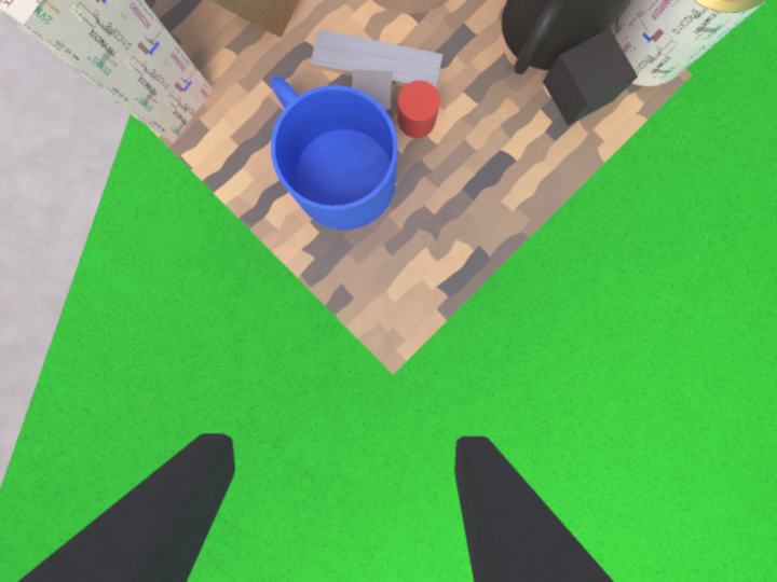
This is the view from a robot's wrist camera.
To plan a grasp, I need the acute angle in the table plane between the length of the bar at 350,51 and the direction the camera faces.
75 degrees
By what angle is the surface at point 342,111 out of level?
90 degrees
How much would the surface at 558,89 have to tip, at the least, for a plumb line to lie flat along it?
0 degrees
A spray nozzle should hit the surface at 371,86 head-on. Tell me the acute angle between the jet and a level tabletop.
90 degrees
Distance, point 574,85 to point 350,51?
19 centimetres
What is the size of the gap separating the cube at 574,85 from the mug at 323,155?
15 centimetres
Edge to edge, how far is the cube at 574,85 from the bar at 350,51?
9 centimetres
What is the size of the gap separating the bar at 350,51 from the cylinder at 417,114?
1 centimetre
